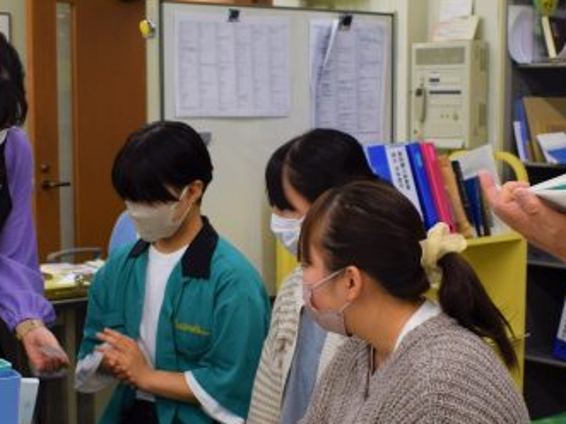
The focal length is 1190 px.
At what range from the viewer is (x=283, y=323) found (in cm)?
260

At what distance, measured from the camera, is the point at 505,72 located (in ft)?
14.2

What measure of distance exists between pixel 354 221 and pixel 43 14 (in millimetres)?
4666

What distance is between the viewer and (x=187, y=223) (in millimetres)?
2893

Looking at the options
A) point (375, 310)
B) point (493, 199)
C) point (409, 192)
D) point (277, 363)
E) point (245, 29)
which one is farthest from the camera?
point (245, 29)

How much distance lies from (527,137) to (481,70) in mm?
455

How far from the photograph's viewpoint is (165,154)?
2828 mm

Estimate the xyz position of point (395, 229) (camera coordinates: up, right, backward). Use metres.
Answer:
(-0.03, 0.19, -1.97)

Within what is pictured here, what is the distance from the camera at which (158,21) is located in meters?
3.90

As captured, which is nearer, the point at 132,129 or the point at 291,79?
the point at 291,79

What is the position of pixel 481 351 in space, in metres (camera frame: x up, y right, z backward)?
(-0.22, 0.31, -1.85)

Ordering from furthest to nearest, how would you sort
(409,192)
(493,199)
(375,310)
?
(409,192)
(375,310)
(493,199)

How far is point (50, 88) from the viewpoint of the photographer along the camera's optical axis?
20.8 feet

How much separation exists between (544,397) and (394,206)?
2726 millimetres

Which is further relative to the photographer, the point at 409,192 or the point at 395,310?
the point at 409,192

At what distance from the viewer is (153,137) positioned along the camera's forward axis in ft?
9.49

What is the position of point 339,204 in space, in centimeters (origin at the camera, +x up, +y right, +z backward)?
(1, 9, -199)

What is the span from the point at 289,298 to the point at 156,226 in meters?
0.43

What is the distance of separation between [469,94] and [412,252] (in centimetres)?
271

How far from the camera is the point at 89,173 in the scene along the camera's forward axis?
21.4 feet

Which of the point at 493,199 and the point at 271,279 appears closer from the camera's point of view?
the point at 493,199

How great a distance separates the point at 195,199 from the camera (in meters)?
2.88

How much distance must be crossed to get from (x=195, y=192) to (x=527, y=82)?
6.42 feet
